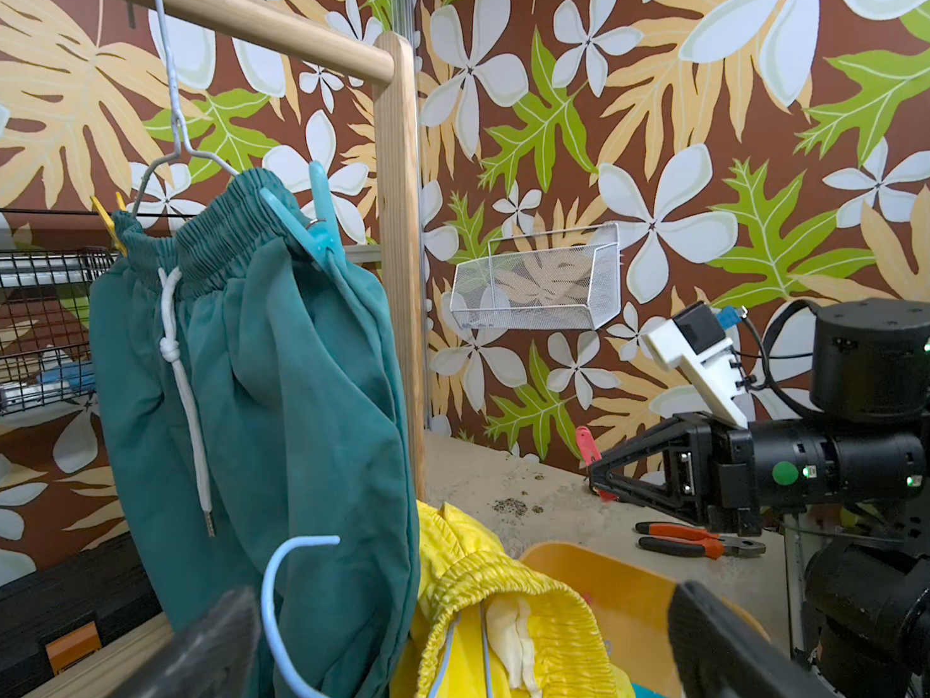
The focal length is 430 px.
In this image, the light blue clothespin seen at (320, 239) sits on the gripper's left.
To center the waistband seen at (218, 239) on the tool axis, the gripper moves 5.6 inches left and 1.5 inches up.
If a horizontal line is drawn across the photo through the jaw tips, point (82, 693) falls below it.
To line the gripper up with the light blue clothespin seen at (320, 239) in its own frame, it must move 1.8 inches up.
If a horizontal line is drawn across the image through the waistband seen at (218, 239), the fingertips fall below it.
